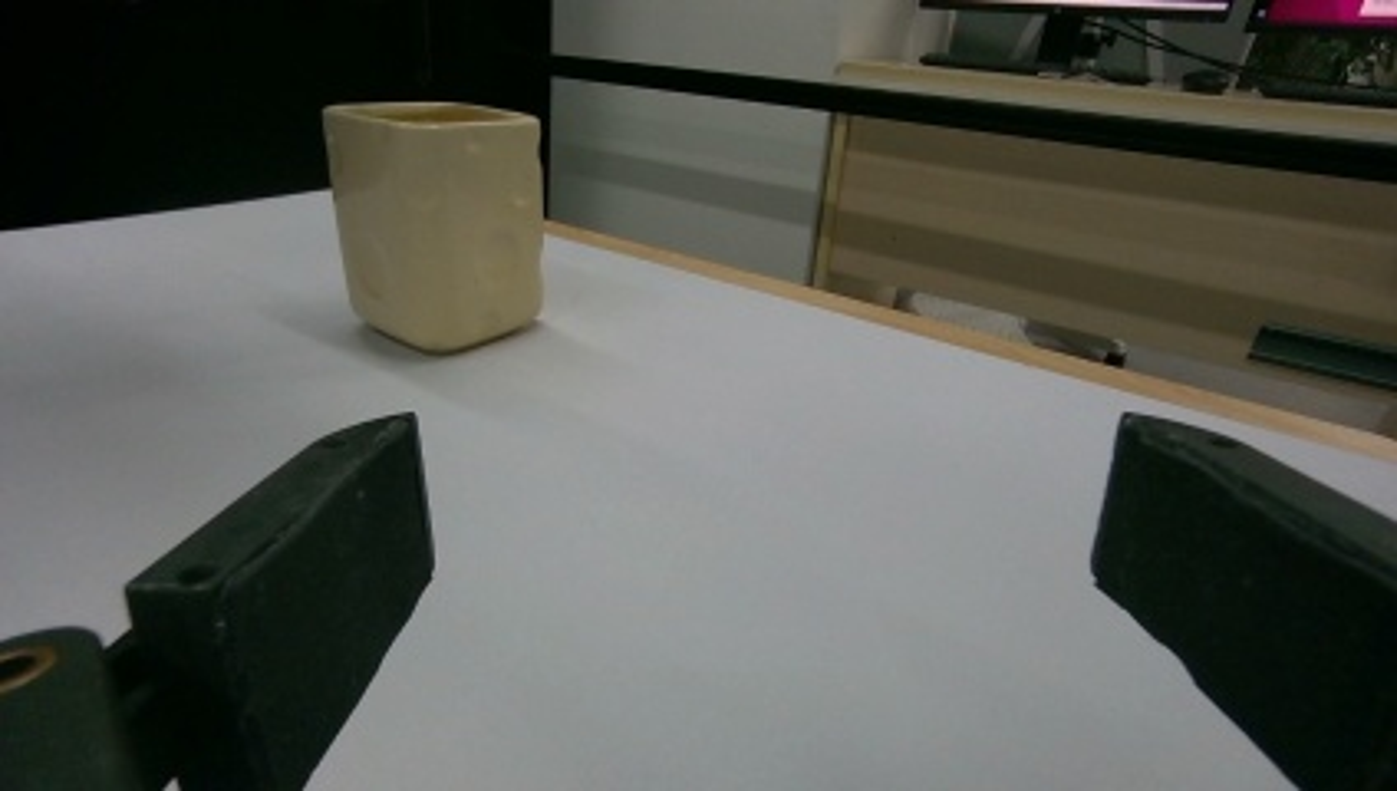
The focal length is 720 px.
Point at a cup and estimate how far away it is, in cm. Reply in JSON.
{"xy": [439, 225], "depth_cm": 32.3}
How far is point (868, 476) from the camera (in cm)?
28.6
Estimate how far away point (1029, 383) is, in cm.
37.8
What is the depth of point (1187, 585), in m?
0.080
